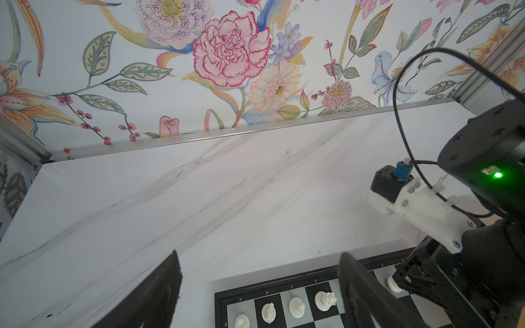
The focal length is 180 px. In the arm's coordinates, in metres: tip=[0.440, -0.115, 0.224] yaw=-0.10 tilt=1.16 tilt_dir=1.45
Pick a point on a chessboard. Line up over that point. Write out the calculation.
Chessboard: pixel (245, 301)
Spot straight below the gripper: (251, 301)
Offset right in the picture ~ -0.009 m
Offset up in the picture ~ 0.000 m
Picture right, in the arm's axes = (cos(yaw), sin(yaw)) = (cos(-0.10), sin(-0.10)) = (0.995, -0.100)
Picture up, in the arm's axes = (-sin(yaw), cos(yaw)) = (0.100, 0.995)
Move = offset right * picture right + offset up * picture up = -0.009 * (0.995, -0.100) + 0.000 * (0.100, 0.995) = (-0.009, 0.001) m
Goal = tip + move = (0.440, -0.115) + (-0.009, 0.001) = (0.431, -0.114) m
Distance to move = sqrt((-0.009)**2 + 0.001**2) = 0.009 m
Lined up already (within 0.02 m)? 0.009 < 0.02, so yes
